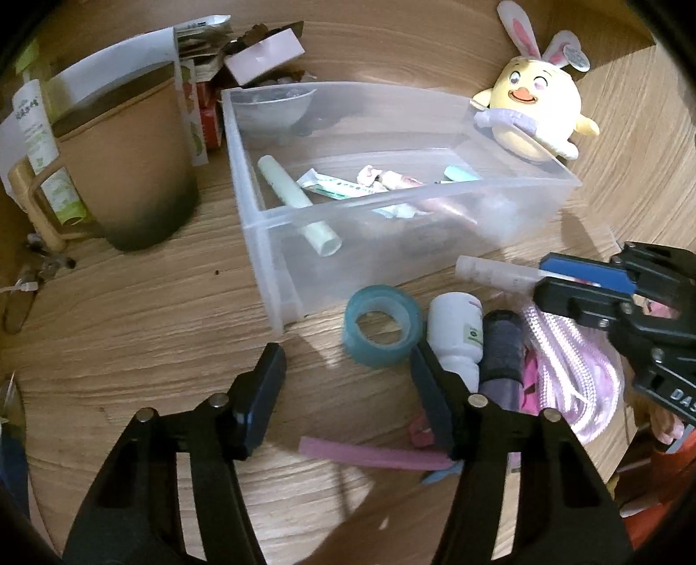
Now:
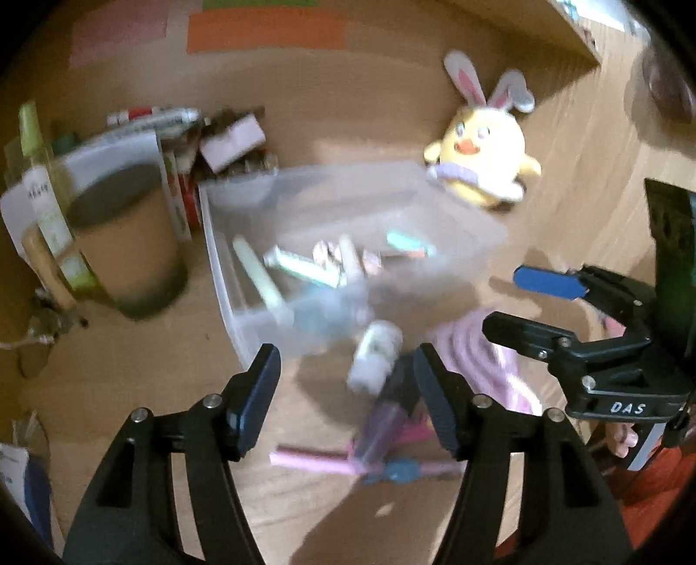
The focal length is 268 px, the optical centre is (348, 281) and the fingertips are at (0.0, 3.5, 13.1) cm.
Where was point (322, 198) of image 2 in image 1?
[365, 127]
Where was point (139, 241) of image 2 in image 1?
[137, 147]
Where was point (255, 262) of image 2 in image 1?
[287, 180]
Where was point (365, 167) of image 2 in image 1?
[420, 92]
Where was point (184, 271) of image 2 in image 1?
[195, 193]
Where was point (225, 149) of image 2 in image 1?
[256, 61]
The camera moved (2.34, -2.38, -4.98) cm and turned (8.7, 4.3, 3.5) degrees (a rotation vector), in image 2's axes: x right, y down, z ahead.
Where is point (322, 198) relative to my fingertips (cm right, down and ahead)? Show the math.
Match in image 1: (365, 127)
Lens distortion: too large to triangulate
Depth by eye ~ 28.9 cm
Right of the camera ~ -2.9 cm
Down from the camera ~ -9.3 cm
From the fingertips = (right, down, depth) - fingertips = (-2.9, -9.3, 28.9) - (0.0, 3.5, 13.1) = (-2.9, -12.8, 15.8) cm
Is that point where the fingertips would close? no
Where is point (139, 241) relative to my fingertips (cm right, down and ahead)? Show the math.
Match in image 1: (137, 147)
Lens distortion: too large to triangulate
Depth by eye ~ 15.0 cm
Right of the camera ~ -15.2 cm
Down from the camera ~ -2.9 cm
From the fingertips = (right, down, depth) - fingertips = (-15.2, -2.9, 15.0) - (0.0, 3.5, 13.1) = (-15.2, -6.4, 1.9) cm
Is that point where the fingertips would close? no
